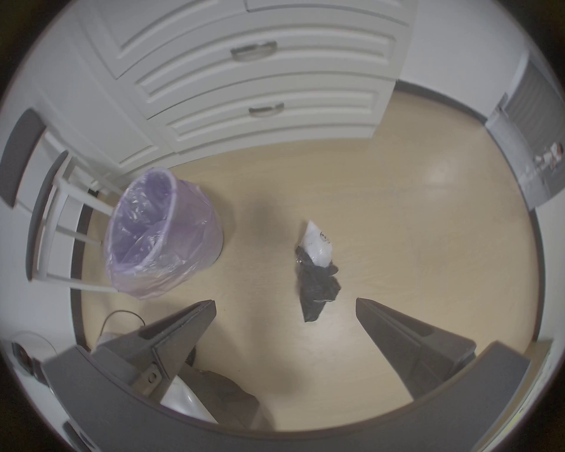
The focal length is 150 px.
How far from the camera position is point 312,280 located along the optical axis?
0.990 feet

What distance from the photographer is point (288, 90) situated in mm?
341

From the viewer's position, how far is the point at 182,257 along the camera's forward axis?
0.789 ft

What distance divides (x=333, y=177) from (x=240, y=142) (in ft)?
1.211

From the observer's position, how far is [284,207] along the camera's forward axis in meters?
0.461

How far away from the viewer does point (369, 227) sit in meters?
0.413

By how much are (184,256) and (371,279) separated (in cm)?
44.8

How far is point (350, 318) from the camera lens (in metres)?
0.344

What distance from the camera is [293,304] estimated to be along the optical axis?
373 mm

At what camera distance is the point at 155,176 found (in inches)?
10.42

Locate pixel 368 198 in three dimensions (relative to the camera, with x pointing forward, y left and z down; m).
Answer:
(0.441, -0.273, -0.088)

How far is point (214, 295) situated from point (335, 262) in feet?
1.169

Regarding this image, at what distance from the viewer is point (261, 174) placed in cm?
51.0

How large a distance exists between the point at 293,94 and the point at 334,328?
65.4cm

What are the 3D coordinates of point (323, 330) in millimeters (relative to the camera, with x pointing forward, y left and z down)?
(344, -106, 270)

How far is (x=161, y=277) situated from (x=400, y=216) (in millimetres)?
636

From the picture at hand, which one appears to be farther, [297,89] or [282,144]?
[282,144]

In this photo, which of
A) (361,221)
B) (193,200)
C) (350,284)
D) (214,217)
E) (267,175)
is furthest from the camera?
(267,175)

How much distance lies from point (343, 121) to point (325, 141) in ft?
0.347

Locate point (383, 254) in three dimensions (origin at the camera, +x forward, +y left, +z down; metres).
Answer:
(0.384, -0.289, 0.080)

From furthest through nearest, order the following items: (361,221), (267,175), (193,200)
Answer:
(267,175)
(361,221)
(193,200)

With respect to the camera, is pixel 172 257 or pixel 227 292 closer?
pixel 172 257
